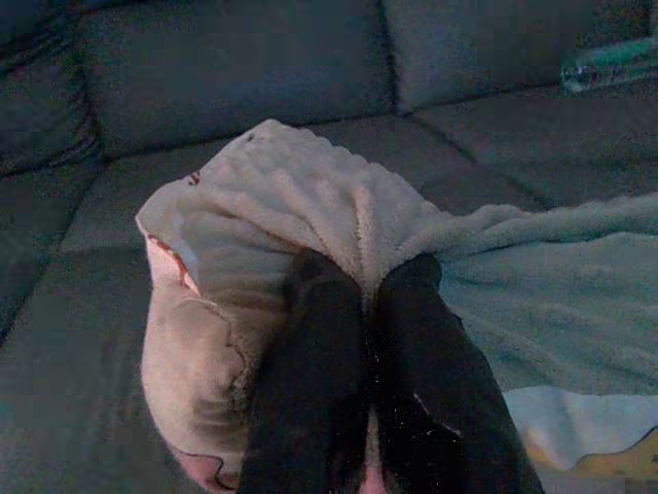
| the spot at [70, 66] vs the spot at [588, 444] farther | the spot at [70, 66] |
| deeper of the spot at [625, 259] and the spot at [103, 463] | the spot at [103, 463] |
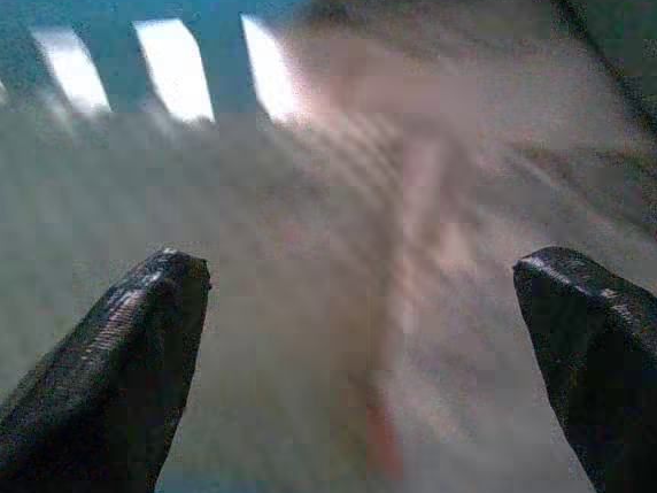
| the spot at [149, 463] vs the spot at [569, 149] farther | the spot at [569, 149] |
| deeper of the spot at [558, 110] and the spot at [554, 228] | the spot at [558, 110] |
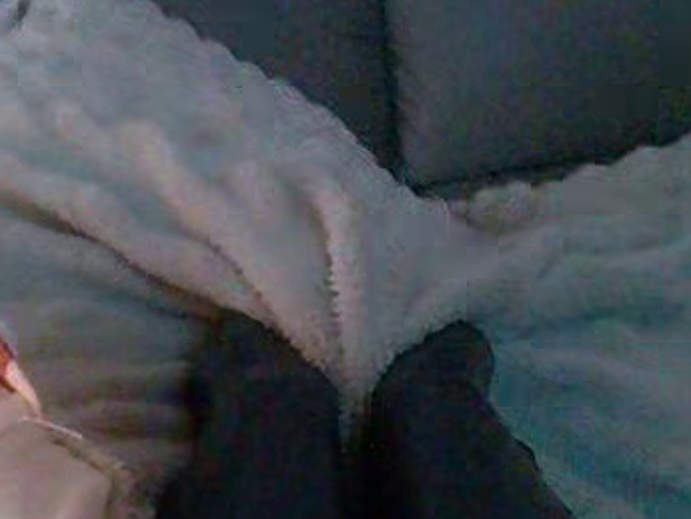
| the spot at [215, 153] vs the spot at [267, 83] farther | the spot at [267, 83] |
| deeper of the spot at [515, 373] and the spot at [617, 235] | the spot at [617, 235] |
